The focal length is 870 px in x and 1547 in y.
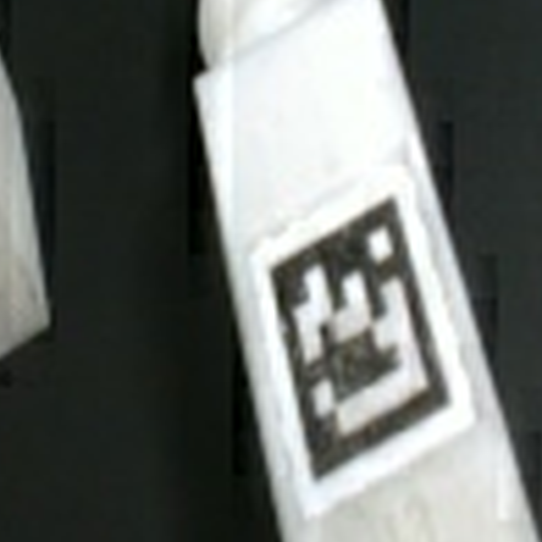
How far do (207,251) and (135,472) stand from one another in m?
0.03

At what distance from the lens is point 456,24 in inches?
6.79

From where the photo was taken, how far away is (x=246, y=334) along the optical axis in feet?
0.41

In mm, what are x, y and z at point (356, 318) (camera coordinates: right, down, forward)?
(12, 4, 124)

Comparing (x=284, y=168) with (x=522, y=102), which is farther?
(x=522, y=102)

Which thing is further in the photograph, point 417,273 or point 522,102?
point 522,102

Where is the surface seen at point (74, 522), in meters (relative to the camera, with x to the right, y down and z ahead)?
(-0.035, 0.025, 0.153)

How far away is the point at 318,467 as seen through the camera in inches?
4.70

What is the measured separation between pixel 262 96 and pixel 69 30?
62mm

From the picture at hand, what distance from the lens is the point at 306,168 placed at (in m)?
0.13

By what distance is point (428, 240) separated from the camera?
0.13 m

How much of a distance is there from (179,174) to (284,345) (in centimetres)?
5.2

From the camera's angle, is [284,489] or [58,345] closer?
[284,489]

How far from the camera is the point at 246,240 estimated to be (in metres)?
0.13

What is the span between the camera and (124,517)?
153mm

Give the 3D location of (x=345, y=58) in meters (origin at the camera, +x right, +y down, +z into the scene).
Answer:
(0.011, -0.018, 0.136)

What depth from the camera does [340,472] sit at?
0.12 m

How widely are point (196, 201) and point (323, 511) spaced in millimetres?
60

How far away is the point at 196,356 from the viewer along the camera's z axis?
159 mm

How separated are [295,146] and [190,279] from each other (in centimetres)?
3.8
